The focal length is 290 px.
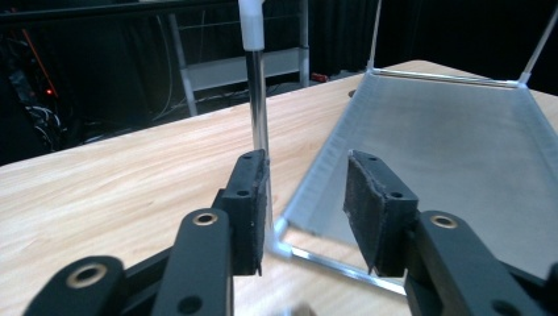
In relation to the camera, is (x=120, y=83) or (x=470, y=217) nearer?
(x=470, y=217)

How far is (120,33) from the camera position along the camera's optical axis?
125.7 centimetres

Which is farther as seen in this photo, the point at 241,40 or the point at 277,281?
the point at 241,40

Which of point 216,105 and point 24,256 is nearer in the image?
point 24,256

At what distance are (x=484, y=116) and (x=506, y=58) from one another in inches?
36.93

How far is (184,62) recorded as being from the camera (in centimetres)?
148.5

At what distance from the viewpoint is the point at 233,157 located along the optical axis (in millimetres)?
362

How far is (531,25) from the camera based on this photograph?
0.999 meters

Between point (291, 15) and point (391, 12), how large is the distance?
22.50 inches

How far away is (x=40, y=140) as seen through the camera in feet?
3.824

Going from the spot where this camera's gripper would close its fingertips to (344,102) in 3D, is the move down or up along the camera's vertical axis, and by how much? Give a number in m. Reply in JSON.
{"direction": "up", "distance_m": 0.104}

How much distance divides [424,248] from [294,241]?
0.197 m

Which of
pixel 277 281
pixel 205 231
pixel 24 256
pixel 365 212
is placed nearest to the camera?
pixel 205 231

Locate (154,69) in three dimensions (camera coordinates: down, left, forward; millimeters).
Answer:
(-524, 730, 1662)

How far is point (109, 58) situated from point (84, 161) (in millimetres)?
1203

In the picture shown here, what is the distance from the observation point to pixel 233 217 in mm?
73

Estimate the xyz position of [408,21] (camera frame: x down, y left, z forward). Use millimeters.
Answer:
(-649, -610, 1344)

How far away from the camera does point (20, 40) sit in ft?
4.478

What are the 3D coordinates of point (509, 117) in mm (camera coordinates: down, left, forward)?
(-60, -338, 416)

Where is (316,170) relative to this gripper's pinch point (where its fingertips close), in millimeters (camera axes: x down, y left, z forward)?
(6, -33, 218)

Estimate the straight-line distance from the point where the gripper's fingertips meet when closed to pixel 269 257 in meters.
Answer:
0.147

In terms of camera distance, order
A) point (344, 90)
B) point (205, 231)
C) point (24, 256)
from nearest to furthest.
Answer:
1. point (205, 231)
2. point (24, 256)
3. point (344, 90)

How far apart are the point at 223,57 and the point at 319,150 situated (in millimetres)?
1598

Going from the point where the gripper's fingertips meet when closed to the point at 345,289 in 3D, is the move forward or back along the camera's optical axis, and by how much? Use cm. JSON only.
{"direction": "forward", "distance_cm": 9.9}

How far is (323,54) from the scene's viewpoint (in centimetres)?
225.6

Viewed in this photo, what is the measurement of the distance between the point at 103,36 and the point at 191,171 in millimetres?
1293

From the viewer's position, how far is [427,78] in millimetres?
553
